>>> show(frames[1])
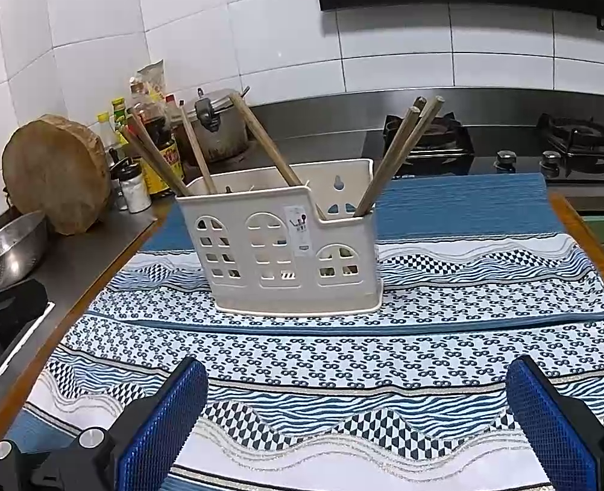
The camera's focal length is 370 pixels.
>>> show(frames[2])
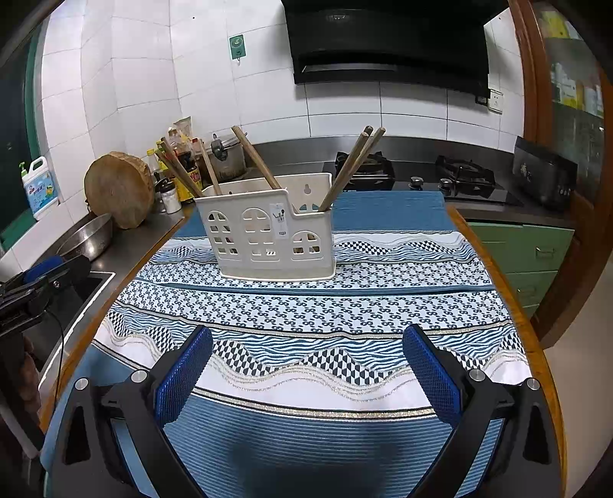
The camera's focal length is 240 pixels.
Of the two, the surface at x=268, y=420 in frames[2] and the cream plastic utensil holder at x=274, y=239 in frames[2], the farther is the cream plastic utensil holder at x=274, y=239 in frames[2].
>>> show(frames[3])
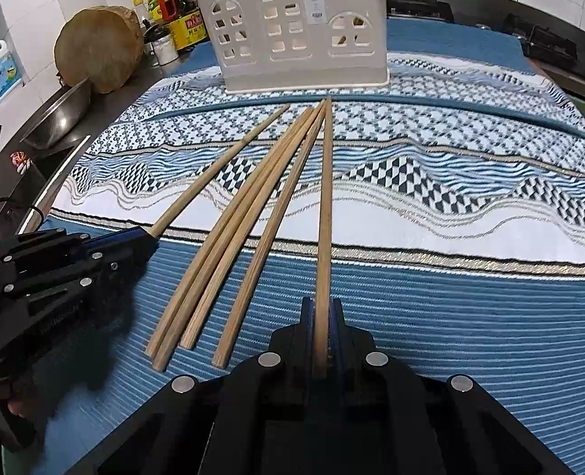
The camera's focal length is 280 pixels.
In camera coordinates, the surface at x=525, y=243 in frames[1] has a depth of 16 inches.
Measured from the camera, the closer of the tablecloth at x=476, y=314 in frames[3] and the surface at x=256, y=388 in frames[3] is the surface at x=256, y=388 in frames[3].
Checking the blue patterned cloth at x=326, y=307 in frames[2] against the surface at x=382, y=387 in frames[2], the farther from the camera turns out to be the blue patterned cloth at x=326, y=307 in frames[2].
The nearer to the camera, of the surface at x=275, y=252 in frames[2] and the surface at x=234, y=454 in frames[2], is the surface at x=234, y=454 in frames[2].
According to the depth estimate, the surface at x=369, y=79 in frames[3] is 9 inches from the camera.
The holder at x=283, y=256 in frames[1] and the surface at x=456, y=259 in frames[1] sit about 8 inches from each other.
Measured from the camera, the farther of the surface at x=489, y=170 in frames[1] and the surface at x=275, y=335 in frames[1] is the surface at x=489, y=170 in frames[1].
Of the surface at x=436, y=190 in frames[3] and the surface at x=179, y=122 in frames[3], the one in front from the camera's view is the surface at x=436, y=190 in frames[3].
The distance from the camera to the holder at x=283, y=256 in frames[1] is 14 inches.
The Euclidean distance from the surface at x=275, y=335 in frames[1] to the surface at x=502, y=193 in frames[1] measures 16 inches.
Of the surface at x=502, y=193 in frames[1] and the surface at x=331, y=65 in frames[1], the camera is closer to the surface at x=502, y=193 in frames[1].
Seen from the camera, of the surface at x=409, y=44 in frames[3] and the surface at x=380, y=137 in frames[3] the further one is the surface at x=409, y=44 in frames[3].
